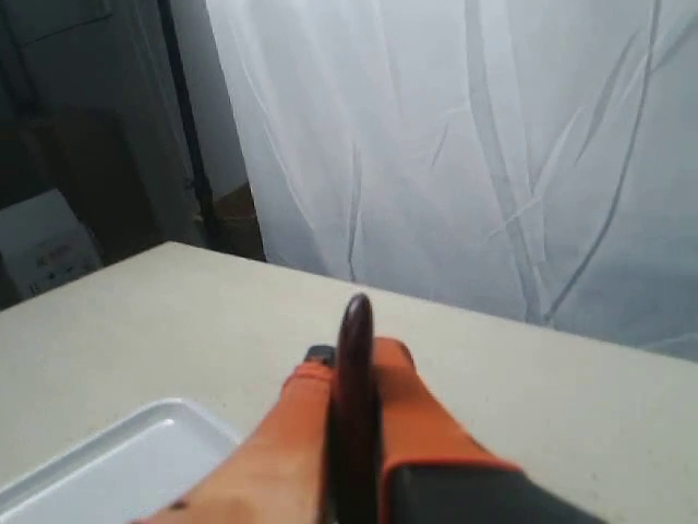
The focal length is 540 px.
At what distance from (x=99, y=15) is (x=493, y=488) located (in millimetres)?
1689

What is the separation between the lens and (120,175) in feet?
5.393

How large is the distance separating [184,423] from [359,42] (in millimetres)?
446

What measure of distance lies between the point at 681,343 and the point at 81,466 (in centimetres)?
51.3

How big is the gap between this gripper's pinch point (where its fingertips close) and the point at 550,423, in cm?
27.0

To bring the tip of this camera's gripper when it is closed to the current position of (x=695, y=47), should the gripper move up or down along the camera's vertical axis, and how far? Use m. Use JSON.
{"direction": "up", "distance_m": 0.178}

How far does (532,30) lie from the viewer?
1.596 feet

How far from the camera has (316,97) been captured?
694mm

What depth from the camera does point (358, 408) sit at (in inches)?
3.47

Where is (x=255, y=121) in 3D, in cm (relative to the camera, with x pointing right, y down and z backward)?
(-13.2, -17.0, -77.8)

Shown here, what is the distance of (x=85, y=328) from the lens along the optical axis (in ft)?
1.979

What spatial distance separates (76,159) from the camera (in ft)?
5.108

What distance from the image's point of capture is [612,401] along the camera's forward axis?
352 mm

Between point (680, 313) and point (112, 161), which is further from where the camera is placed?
point (112, 161)

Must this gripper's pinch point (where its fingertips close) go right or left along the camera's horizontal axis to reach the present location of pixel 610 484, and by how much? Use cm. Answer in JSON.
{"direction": "right", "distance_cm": 14.0}

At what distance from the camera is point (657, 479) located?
29.0 centimetres

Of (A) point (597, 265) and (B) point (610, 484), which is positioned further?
(A) point (597, 265)

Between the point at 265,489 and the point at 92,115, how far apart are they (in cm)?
173.7

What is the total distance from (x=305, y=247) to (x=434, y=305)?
334mm

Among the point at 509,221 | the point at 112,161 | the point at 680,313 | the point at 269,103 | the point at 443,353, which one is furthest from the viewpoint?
the point at 112,161

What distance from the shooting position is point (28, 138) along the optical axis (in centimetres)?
147.0

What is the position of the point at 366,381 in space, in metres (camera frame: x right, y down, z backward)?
(0.003, 0.024, -0.089)

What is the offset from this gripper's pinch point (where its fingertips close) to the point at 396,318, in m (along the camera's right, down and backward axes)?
(0.044, 0.040, -0.384)

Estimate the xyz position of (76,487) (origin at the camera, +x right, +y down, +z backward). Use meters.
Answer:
(-0.180, 0.165, -0.361)

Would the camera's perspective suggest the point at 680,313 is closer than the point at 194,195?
Yes

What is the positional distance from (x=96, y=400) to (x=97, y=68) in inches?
54.70

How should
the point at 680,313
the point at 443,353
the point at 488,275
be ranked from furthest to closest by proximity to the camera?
the point at 488,275 → the point at 680,313 → the point at 443,353
